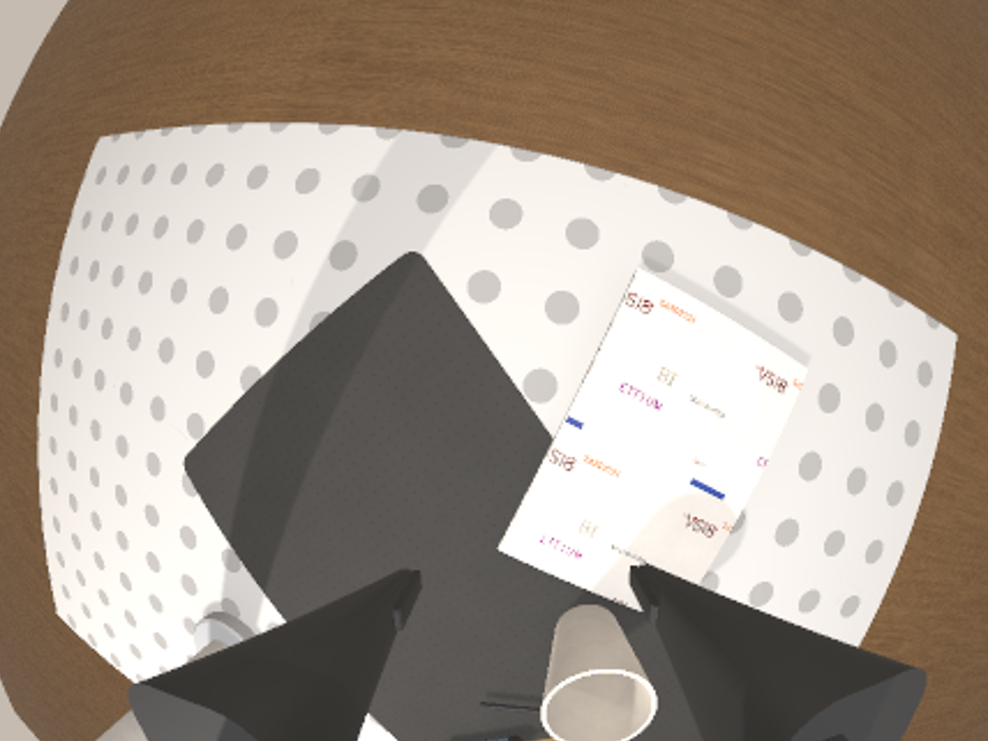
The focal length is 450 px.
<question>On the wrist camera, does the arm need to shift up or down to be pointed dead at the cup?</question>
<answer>down</answer>
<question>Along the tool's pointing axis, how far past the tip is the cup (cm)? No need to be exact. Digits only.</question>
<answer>14</answer>
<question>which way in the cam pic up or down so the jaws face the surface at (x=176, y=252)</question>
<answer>up</answer>
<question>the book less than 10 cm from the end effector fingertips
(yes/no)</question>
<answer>No.</answer>
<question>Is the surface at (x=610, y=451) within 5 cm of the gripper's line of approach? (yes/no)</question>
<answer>No.</answer>
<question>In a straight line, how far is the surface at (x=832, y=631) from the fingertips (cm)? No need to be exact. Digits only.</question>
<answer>40</answer>
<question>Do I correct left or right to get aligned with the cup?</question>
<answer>right</answer>
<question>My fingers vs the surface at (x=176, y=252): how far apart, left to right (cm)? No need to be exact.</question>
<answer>33 left</answer>
